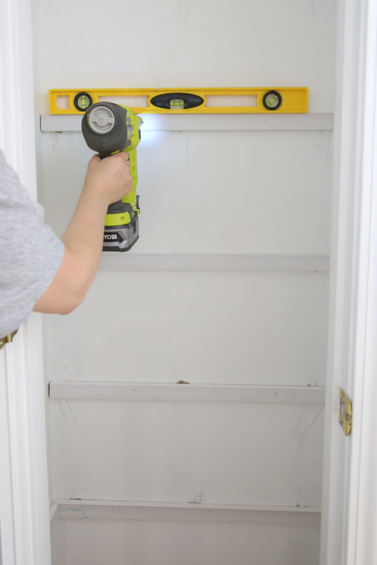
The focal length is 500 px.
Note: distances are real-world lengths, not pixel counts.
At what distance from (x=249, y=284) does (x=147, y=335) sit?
1.34 ft

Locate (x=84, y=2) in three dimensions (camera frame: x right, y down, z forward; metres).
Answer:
(-0.34, -0.92, 1.65)

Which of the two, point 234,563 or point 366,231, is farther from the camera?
point 234,563

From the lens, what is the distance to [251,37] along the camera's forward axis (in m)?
1.65

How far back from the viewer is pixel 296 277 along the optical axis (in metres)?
1.76

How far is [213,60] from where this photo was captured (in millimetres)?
1666

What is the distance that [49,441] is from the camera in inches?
72.2

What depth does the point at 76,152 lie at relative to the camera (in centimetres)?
172

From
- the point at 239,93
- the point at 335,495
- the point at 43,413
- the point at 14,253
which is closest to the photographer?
the point at 14,253

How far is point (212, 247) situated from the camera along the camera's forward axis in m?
1.76

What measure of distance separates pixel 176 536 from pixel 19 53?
5.60 ft

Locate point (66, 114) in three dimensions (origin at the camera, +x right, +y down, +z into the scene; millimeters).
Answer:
(-403, -557, 1669)

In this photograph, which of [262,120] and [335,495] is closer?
[335,495]

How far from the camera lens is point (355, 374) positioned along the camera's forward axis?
806 millimetres

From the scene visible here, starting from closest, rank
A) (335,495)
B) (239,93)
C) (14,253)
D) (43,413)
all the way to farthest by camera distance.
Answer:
1. (14,253)
2. (335,495)
3. (43,413)
4. (239,93)

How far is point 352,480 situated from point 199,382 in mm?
1037

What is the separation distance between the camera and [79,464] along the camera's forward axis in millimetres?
1866

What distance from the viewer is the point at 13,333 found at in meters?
0.91

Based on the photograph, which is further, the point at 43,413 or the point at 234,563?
the point at 234,563

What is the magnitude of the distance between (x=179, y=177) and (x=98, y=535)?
1.36 metres

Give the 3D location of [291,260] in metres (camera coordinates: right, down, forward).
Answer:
(0.35, -0.07, 1.73)

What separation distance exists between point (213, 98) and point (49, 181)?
2.06 ft

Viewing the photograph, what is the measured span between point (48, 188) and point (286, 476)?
1.35 m
